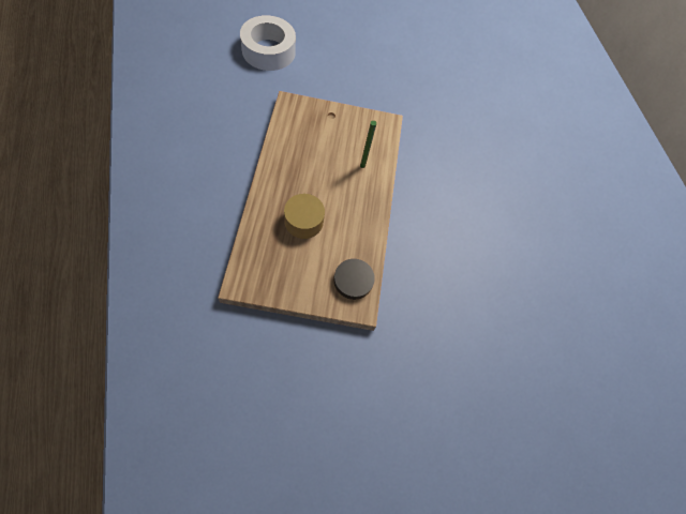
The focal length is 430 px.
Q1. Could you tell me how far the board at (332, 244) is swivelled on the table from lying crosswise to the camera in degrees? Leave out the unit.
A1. 81

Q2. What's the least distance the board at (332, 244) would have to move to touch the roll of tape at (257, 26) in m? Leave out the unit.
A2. 0.036

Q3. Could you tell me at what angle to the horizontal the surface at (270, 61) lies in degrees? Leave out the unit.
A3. 90

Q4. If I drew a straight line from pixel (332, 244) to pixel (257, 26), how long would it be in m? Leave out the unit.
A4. 0.238

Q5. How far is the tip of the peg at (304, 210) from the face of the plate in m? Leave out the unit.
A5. 0.017

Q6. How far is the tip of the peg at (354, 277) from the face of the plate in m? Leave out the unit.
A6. 0.007

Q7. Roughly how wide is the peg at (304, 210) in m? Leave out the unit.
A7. 0.031

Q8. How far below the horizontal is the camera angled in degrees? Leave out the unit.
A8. 65

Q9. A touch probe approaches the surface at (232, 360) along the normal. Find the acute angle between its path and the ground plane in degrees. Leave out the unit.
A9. 90

